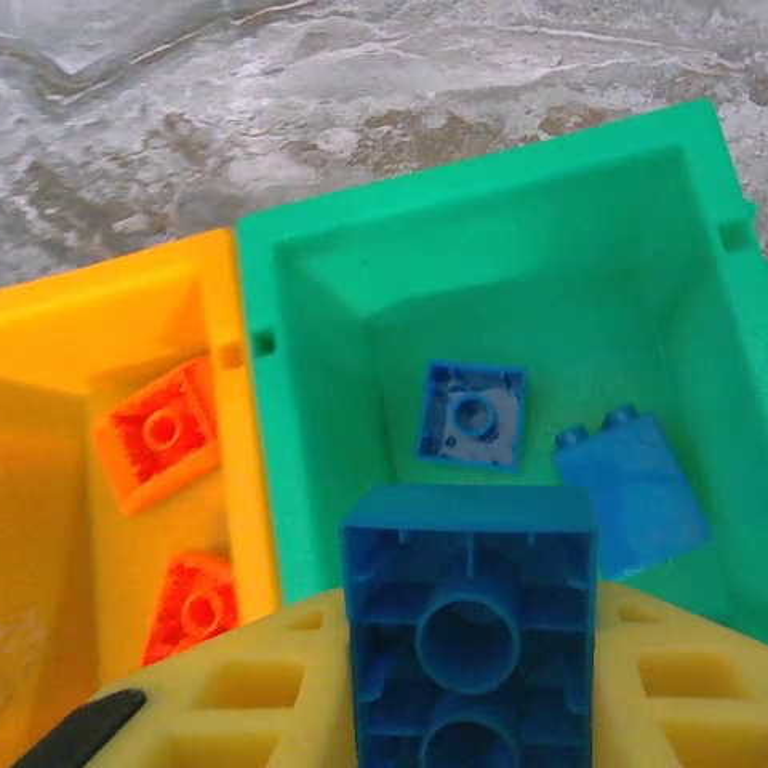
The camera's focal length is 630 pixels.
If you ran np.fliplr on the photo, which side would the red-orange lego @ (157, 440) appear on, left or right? Right
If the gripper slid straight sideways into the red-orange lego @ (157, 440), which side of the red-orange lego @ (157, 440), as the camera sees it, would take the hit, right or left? Right
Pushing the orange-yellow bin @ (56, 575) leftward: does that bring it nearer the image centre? No
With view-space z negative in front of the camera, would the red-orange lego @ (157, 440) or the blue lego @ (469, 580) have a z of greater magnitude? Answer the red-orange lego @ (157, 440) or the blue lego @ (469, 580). The red-orange lego
